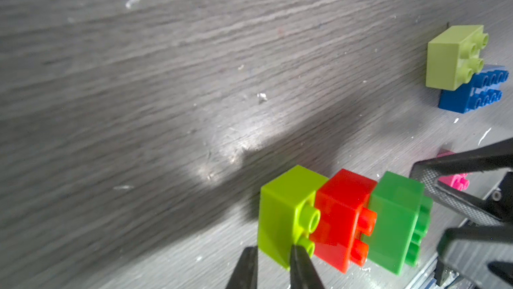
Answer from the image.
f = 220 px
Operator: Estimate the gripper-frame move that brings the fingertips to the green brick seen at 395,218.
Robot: Travel 5.3 centimeters right, 1.5 centimeters up and 0.8 centimeters forward.
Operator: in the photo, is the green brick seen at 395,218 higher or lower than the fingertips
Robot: In the photo, the green brick seen at 395,218 appears higher than the fingertips.
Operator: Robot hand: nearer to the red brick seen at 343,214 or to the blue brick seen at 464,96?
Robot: That's the red brick.
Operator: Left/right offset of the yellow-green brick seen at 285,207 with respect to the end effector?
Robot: Roughly 0.6 centimeters right for the yellow-green brick seen at 285,207.
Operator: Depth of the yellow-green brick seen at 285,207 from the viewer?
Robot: Looks like 8.9 centimeters.
